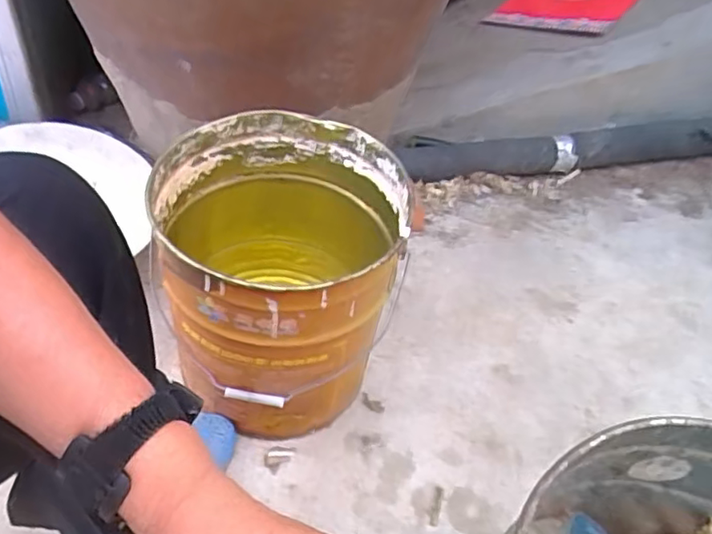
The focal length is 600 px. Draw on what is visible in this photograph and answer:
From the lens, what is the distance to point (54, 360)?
0.267m

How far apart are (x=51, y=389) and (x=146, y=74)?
728mm

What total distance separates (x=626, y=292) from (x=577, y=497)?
0.646m

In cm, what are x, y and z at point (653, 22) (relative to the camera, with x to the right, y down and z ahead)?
(61.1, -51.1, 134.5)

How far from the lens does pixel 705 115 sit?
1353 mm

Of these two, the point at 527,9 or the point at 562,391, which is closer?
the point at 562,391

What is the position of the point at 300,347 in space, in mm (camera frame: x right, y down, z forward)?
(-63, 88, 651)

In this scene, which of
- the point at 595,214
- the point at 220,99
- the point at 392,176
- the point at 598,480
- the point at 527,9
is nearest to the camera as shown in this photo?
the point at 598,480

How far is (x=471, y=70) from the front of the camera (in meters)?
1.345

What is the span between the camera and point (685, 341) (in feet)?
3.472

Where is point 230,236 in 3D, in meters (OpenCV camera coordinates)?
(-0.202, -0.049, 0.935)

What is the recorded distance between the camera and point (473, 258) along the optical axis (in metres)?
1.129

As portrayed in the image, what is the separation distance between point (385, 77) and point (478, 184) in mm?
390

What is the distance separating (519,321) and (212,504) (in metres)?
0.834

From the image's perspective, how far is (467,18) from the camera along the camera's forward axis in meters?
1.496

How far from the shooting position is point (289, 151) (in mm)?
816

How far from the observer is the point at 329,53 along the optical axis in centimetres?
81.2

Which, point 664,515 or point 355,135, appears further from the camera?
point 355,135

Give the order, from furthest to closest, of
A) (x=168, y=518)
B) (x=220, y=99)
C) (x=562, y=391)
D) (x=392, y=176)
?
(x=562, y=391) → (x=220, y=99) → (x=392, y=176) → (x=168, y=518)

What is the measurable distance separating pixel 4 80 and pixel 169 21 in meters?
0.530

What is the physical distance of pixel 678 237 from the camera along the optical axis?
1197mm

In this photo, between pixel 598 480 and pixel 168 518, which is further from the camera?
pixel 598 480

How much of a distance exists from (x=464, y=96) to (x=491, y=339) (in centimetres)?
57.5
